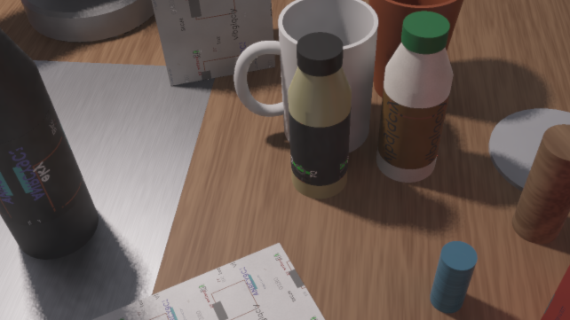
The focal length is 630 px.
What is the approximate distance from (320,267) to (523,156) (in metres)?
0.19

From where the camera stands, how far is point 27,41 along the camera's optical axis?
0.64m

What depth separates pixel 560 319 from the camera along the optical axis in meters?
0.35

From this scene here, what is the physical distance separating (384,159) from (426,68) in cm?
9.2

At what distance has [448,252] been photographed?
379 mm

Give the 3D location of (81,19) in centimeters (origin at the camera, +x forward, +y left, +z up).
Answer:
(60.7, 19.5, 13.5)

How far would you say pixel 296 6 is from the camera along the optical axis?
0.48 metres

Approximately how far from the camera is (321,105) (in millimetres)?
412

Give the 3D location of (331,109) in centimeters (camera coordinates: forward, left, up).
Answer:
(41.5, -3.1, 3.3)

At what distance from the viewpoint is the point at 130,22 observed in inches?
24.83

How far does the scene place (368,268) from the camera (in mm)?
433

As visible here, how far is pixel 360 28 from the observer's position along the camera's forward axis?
1.594 ft

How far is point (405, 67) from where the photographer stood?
419 mm

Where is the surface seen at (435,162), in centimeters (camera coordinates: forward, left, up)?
(49.2, -11.8, -0.2)

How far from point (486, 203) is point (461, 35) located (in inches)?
8.42
